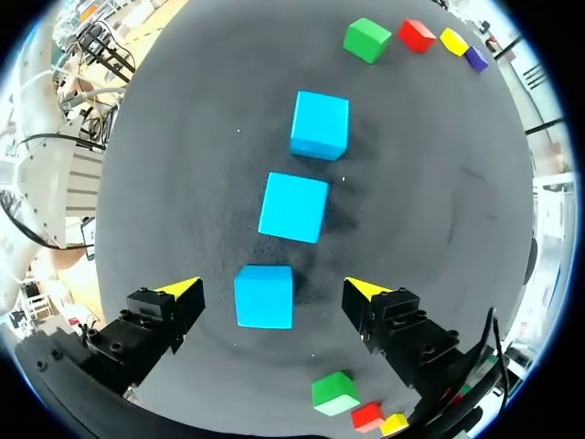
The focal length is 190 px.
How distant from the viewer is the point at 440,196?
11.4 centimetres

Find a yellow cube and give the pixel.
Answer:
(394, 422)

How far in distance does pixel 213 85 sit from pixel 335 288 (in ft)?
0.577

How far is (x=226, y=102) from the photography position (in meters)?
0.121

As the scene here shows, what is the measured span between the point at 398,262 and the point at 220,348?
152mm

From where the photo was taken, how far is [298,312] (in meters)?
0.120

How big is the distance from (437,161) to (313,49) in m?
0.139

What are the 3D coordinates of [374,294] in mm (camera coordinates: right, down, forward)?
(41, 36, 72)

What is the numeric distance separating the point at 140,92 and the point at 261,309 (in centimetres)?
21.5

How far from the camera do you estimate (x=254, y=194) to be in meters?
0.121

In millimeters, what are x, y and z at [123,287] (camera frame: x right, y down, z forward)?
(-147, 70, 127)

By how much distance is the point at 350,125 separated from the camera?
117mm

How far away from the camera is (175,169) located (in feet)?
0.405

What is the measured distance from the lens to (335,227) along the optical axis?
0.389 feet

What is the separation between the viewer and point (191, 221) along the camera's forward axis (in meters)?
0.123

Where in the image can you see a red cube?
[368, 417]
